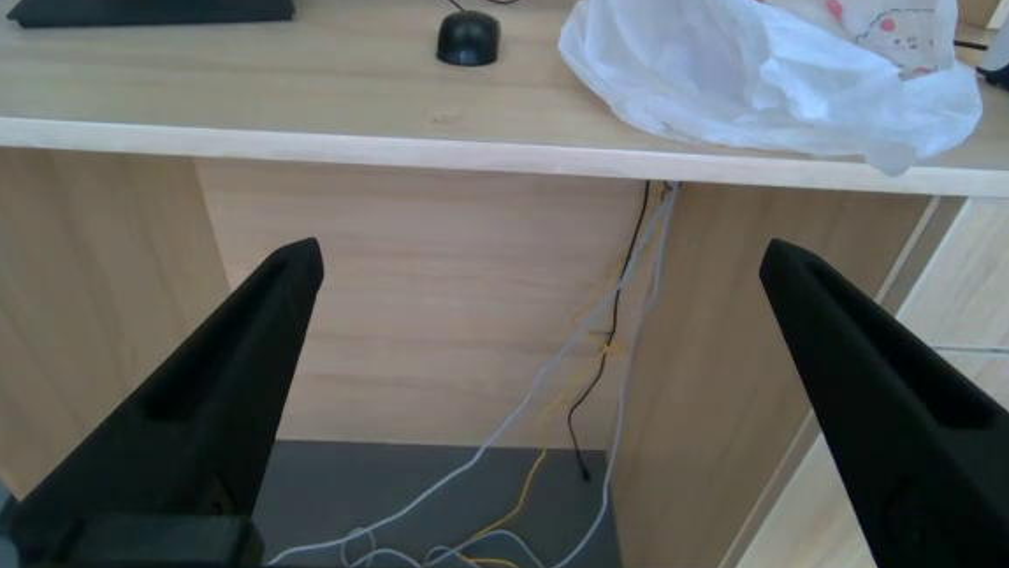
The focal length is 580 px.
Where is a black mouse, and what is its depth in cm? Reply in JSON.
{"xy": [471, 29], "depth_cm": 47.5}
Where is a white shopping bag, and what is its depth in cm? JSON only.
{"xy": [814, 72], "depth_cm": 28.8}
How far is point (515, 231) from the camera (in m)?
0.959
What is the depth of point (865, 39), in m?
0.500
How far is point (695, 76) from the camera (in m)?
0.345
